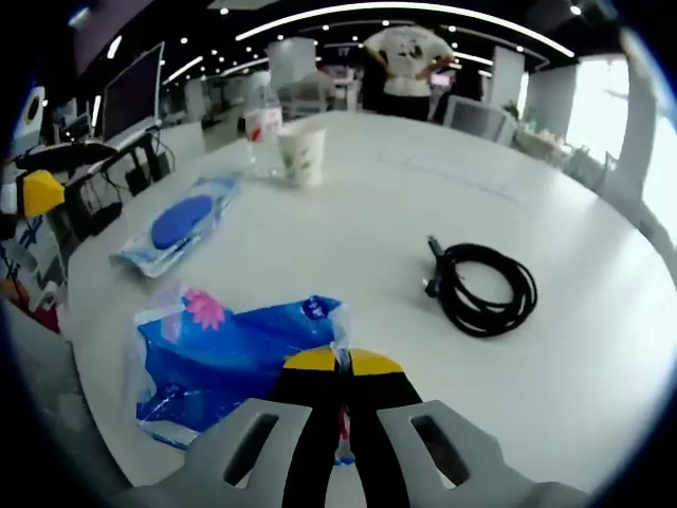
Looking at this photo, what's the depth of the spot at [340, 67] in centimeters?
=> about 241.1 centimeters
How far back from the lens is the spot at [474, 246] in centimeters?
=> about 20.1 centimeters
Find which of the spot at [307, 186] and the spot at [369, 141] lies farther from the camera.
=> the spot at [369, 141]
